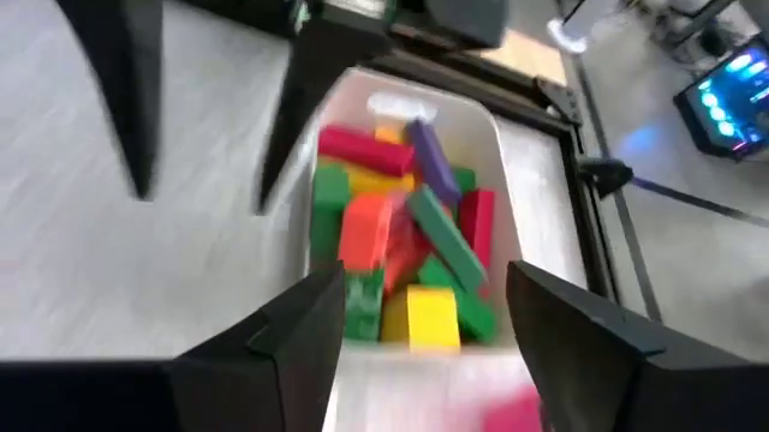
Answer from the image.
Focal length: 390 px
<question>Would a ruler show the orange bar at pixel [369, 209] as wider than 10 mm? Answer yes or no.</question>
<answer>Yes</answer>
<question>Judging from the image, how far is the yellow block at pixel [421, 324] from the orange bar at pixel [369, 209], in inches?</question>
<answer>Around 2.7 in</answer>
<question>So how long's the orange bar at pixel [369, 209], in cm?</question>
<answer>Around 4.3 cm</answer>
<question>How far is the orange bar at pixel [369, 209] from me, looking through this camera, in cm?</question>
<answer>Around 21.3 cm</answer>
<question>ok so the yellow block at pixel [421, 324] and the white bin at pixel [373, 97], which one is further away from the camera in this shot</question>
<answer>The white bin</answer>
